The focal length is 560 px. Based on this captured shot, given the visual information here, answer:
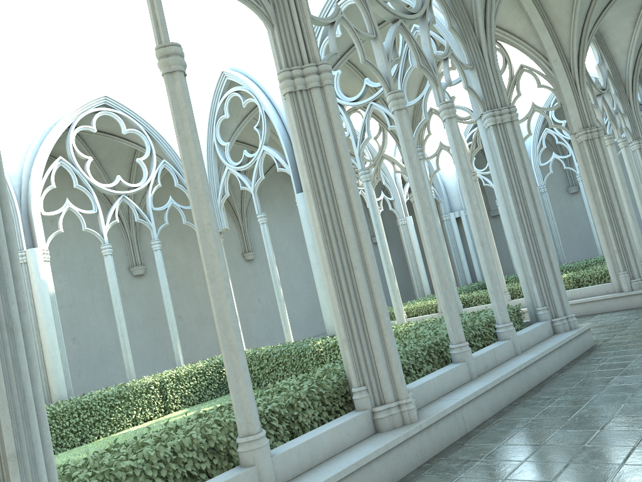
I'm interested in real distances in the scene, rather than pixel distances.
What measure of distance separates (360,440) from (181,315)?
47.0 ft

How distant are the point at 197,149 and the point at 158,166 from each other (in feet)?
33.9

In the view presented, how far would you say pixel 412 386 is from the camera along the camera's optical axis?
19.5 ft

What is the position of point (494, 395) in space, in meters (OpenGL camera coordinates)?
(2.01, -1.77, -6.41)

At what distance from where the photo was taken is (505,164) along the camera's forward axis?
8977 millimetres

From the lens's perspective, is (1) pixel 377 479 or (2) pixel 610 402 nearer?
(1) pixel 377 479

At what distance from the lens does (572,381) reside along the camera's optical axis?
22.9 feet

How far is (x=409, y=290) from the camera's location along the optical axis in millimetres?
28053

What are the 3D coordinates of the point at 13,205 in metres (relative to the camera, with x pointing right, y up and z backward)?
(-6.38, 0.73, -11.53)

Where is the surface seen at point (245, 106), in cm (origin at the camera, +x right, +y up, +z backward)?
(-184, 327, -1352)

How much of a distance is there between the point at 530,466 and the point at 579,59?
10.9 m

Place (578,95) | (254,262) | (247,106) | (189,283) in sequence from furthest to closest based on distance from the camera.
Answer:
(254,262) > (189,283) > (247,106) > (578,95)

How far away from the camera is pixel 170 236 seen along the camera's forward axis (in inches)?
747

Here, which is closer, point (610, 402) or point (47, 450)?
point (47, 450)

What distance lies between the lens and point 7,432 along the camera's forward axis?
293 cm

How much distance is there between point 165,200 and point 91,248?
321 centimetres

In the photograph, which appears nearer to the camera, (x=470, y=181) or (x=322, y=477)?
(x=322, y=477)

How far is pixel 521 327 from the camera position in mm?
8811

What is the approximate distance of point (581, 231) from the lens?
25.0 m

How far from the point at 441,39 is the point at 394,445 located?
738 centimetres

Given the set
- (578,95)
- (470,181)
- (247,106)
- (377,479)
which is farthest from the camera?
(247,106)

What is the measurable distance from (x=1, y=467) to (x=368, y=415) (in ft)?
10.6

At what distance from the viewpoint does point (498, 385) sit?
21.4 ft
